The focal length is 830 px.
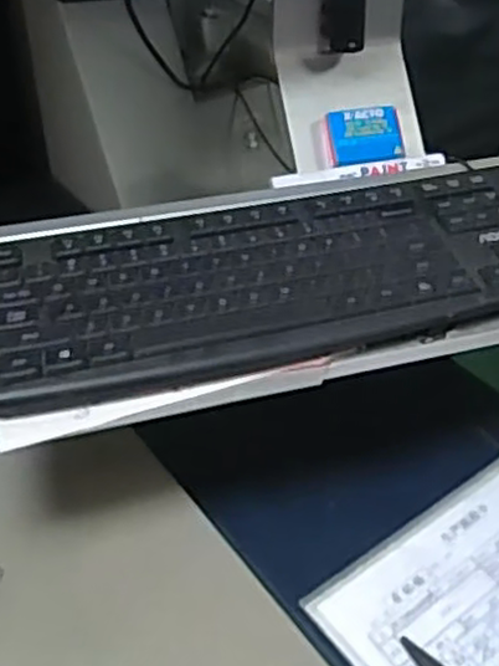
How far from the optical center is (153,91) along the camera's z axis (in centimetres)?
79.8

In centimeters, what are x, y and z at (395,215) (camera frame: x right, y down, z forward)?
(10.0, -8.2, 56.1)

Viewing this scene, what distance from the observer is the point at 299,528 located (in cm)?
52.6

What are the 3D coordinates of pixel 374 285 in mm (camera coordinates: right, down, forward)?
(77, -31, 508)

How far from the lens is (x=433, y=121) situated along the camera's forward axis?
2.44 meters

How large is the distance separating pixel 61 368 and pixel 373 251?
20.5cm

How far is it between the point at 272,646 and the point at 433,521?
0.13 m

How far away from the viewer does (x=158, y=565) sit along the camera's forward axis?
1.646 feet

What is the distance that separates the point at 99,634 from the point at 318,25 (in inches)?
17.84

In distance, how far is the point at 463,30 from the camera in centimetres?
238.1

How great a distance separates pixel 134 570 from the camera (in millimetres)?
501

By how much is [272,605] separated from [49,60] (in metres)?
0.57

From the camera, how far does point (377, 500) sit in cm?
54.3

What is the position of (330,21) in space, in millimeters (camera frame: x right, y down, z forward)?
(65, -247, 632)

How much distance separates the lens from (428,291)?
506 millimetres

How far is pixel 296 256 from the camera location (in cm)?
52.8

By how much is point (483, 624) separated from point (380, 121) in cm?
36.8
